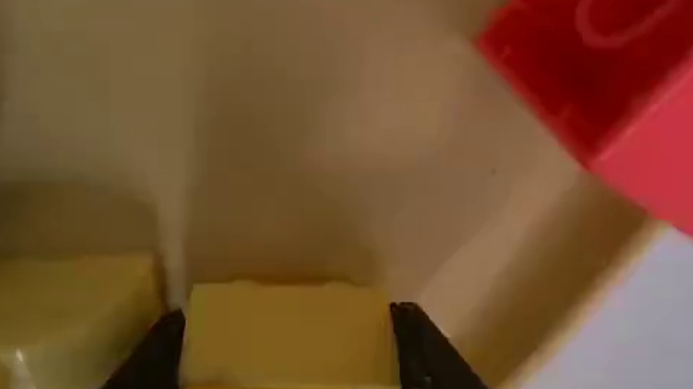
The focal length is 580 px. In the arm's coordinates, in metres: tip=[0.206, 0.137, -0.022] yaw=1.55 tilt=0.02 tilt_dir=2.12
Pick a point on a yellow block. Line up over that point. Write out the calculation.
Yellow block: pixel (289, 348)
Where the gripper would land: (291, 339)
Error right in the picture ~ -0.001 m
Error up in the picture ~ 0.012 m
Picture right, in the arm's axes = (cos(yaw), sin(yaw)) = (cos(1.55), sin(1.55)) = (0.021, 1.000)
Picture up, in the arm's axes = (-sin(yaw), cos(yaw)) = (-1.000, 0.021)
Move = error right * picture right + error up * picture up = -0.001 * (0.021, 1.000) + 0.012 * (-1.000, 0.021) = (-0.012, -0.001) m
Target = tip + move = (0.206, 0.137) + (-0.012, -0.001) = (0.194, 0.136) m
Length of the move = sqrt((-0.012)**2 + (-0.001)**2) = 0.012 m
Lined up to begin with (within 0.02 m)? 0.012 < 0.02, so yes
